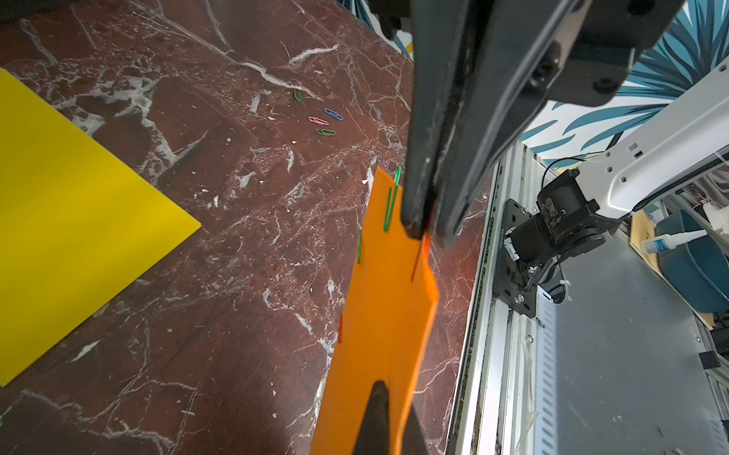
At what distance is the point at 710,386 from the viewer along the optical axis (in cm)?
54.1

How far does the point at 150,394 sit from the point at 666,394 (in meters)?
0.698

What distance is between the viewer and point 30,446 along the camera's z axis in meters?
0.206

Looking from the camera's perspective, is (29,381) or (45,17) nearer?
(29,381)

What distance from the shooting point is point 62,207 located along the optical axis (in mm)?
267

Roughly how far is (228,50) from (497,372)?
1.690 feet

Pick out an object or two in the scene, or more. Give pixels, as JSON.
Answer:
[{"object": "red paperclip", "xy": [426, 243]}]

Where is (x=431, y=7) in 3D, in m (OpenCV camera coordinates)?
(0.016, -0.049, 0.071)

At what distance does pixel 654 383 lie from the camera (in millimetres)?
477

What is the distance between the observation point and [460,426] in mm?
321

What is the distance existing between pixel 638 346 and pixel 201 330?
656 mm

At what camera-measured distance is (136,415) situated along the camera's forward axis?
0.230m

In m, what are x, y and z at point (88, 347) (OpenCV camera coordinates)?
(-0.190, 0.078, 0.236)

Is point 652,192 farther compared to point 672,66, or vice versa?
point 672,66

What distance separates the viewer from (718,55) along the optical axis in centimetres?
46.1

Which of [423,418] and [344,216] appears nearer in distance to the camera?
[423,418]

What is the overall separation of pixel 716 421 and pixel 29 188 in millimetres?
957

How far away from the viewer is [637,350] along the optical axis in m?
0.499
